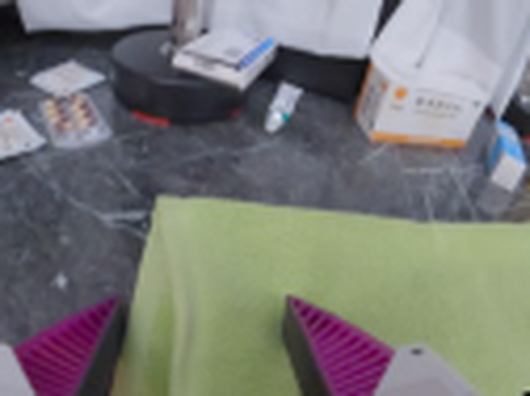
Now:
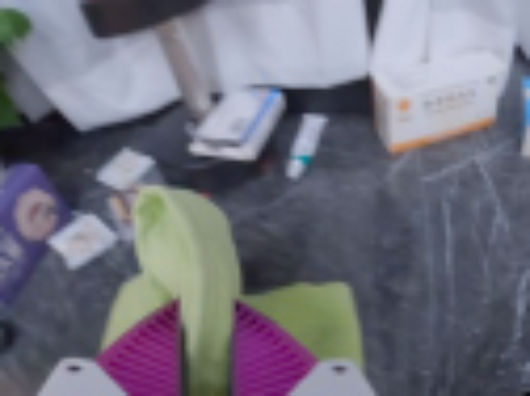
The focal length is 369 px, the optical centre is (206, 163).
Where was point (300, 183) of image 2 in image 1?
[275, 139]
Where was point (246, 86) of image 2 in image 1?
[236, 30]
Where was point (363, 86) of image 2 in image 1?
[359, 66]
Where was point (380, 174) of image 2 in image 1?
[359, 155]
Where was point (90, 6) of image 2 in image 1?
out of view
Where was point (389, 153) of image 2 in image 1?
[368, 139]
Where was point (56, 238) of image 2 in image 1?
out of view
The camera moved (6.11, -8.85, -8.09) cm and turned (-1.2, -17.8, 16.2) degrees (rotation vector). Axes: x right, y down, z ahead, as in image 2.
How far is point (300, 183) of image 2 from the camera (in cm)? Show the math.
Same point in image 1: (275, 139)
Lens distortion: small
Corrected for the turn = (275, 139) rotated by (1.2, 17.8, -16.2) degrees = (392, 90)
Shift in y = 90 - 183 = -93 px
Pixels from centre = 90 - 163 = -73 px
Depth = (focal length * move down - pixels from centre * move ahead) / shift = (369 * (-8.85) - (-73) * (-8.09)) / (-93) = (-3265.65 - 590.57) / (-93) = -3856.22 / (-93) = 41.5 cm
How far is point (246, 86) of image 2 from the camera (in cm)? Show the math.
Same point in image 1: (236, 30)
Lens distortion: too large to triangulate
Depth by eye ~ 47.1 cm
